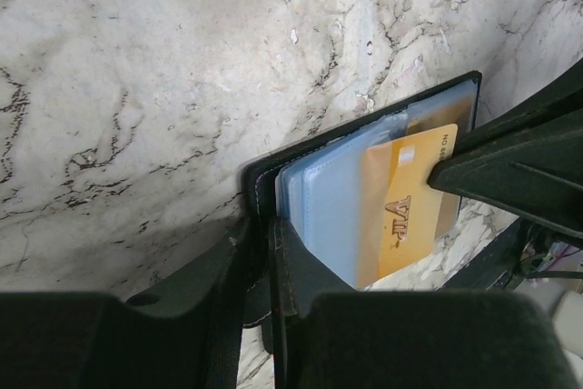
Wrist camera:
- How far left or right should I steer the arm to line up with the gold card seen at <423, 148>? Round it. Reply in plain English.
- 8 cm right, roughly.
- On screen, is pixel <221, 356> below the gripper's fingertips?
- Yes.
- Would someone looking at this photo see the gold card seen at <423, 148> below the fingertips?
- No.
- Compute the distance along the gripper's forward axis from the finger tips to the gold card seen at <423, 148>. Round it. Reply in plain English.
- Roughly 5 cm ahead of the tips.
